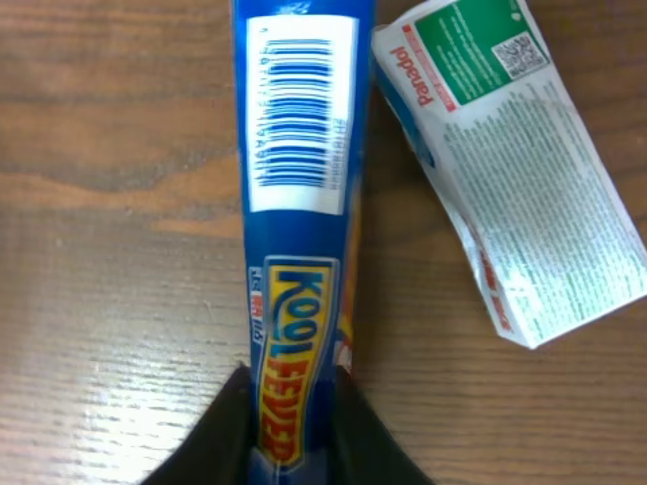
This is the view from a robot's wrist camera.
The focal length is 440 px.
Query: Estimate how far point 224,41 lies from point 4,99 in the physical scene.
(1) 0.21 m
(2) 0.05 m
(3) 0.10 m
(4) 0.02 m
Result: 3
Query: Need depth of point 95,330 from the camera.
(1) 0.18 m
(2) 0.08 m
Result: 1
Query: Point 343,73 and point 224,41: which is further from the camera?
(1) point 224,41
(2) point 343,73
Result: 1
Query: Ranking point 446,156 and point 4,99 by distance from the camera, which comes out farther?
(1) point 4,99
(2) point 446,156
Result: 1
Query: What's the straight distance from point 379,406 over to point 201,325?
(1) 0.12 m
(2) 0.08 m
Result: 2
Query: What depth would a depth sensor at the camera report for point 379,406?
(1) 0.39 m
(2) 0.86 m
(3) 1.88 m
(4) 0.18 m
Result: 4
